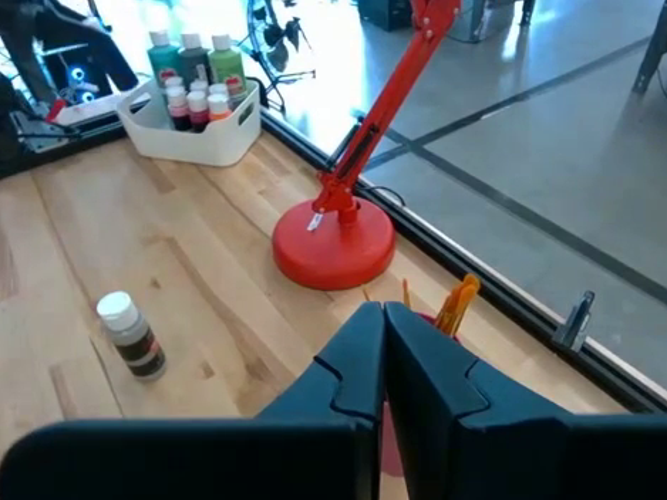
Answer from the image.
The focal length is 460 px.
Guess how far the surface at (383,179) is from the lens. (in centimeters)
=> Approx. 209.5 centimeters.
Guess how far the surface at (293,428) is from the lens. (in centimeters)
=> Approx. 3.5 centimeters.
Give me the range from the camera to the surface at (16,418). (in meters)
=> Approx. 0.428 meters.
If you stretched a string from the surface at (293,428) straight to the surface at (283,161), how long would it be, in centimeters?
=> Approx. 70.2 centimeters.
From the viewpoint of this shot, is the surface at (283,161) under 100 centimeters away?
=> Yes.
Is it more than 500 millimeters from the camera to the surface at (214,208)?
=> Yes.
